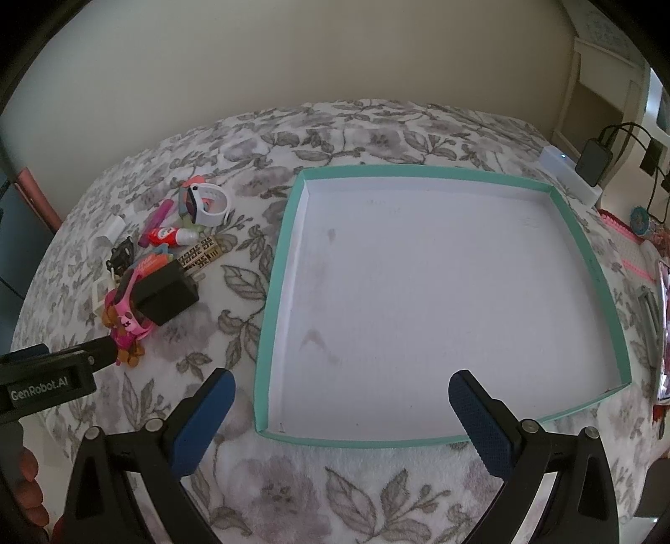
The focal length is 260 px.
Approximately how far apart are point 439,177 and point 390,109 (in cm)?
25.0

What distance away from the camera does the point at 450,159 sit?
272 millimetres

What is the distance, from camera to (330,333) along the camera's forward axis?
0.584 ft

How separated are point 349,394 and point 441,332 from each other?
76 mm

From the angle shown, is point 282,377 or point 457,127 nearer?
point 282,377

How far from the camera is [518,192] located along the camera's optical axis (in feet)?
0.721

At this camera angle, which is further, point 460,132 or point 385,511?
point 460,132

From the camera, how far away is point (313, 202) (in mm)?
244

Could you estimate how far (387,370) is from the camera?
0.161 m

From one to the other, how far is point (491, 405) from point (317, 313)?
0.443 feet

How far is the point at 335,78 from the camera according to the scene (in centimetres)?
38.1

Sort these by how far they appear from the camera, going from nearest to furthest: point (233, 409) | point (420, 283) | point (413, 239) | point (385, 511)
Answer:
point (385, 511) → point (233, 409) → point (420, 283) → point (413, 239)

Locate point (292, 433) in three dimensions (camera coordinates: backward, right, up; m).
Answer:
(-0.147, -0.030, -0.089)

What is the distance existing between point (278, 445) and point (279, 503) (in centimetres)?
4.2

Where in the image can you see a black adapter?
(586, 168)

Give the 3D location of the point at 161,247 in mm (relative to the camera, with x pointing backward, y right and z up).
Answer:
(-223, -189, 50)

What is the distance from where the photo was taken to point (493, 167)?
261mm

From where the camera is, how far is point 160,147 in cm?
44.9
